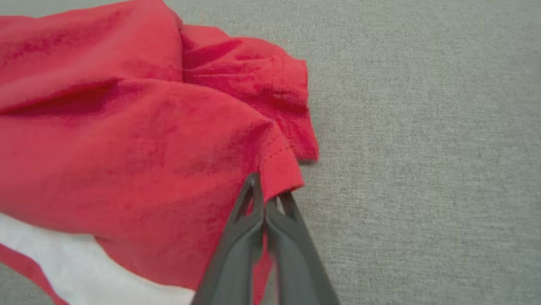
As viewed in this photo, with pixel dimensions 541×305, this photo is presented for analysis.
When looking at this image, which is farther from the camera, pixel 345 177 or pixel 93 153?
pixel 345 177

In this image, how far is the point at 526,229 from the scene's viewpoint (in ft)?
0.439

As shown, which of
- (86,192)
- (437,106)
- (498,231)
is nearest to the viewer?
(86,192)

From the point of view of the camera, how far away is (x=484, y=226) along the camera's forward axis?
0.136 m

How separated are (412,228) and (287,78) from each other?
93 millimetres

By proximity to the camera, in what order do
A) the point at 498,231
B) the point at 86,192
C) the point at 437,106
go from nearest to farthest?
the point at 86,192 → the point at 498,231 → the point at 437,106

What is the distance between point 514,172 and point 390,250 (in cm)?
8.3

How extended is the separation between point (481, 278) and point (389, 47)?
0.162 metres

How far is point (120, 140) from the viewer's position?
0.364ft

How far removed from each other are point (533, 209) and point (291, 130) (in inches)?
4.90

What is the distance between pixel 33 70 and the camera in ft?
0.471

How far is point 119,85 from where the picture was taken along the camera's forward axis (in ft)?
0.369

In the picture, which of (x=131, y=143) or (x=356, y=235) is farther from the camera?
(x=356, y=235)

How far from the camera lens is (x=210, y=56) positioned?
0.141 metres

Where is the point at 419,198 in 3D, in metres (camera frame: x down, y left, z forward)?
(0.023, -0.075, 0.144)

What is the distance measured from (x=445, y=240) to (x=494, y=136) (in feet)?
0.247

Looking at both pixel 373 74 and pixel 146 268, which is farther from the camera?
pixel 373 74

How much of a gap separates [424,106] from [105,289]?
0.199 m

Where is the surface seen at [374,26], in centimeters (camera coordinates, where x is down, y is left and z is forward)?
(-10.2, -8.5, 23.2)

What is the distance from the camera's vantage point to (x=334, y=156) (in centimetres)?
16.0

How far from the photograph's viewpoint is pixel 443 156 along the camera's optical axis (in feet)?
0.516

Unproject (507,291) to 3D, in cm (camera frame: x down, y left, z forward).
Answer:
(5.9, -10.1, 12.0)

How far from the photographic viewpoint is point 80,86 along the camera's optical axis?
0.113m
